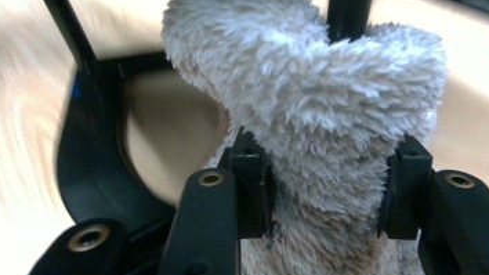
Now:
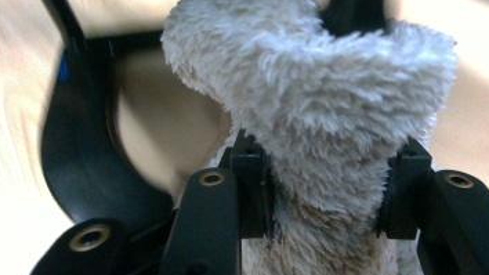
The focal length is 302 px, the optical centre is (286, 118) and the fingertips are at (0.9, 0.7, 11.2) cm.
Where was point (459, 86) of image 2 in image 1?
[452, 100]
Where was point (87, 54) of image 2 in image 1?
[98, 75]
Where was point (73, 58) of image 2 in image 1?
[86, 79]
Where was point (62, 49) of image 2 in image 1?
[75, 70]
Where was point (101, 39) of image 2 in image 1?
[111, 60]
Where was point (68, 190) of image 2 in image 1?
[82, 205]
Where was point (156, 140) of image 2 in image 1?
[165, 157]
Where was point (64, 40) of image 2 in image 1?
[77, 62]
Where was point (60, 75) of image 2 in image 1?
[73, 95]
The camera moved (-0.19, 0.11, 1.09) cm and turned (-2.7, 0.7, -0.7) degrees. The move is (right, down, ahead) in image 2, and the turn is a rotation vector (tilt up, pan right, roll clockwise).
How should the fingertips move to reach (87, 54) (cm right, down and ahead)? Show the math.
In image 1: (98, 75)
Lens distortion: small
With the camera's turn undone = (98, 75) rotated by (2.7, -0.7, 0.7) degrees = (92, 58)
Shift in x = 92 - 87 = 5 px, too small to triangulate
Estimated depth ≈ 24.8 cm
Right of the camera ≈ -16.5 cm
Down from the camera ≈ -5.3 cm
Offset = (right, down, depth) - fingertips = (-16.5, -5.3, 24.8) - (0.9, 0.7, 11.2) = (-17.4, -6.0, 13.6) cm
Is that point where the fingertips would close? no
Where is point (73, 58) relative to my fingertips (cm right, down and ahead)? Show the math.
In image 1: (86, 79)
Lens distortion: small
With the camera's turn undone = (86, 79) rotated by (2.7, -0.7, 0.7) degrees = (80, 62)
Shift in x = 80 - 73 = 7 px, too small to triangulate
Estimated depth ≈ 24.4 cm
Right of the camera ≈ -17.4 cm
Down from the camera ≈ -4.9 cm
Offset = (right, down, depth) - fingertips = (-17.4, -4.9, 24.4) - (0.9, 0.7, 11.2) = (-18.3, -5.6, 13.2) cm
Is that point where the fingertips would close? no
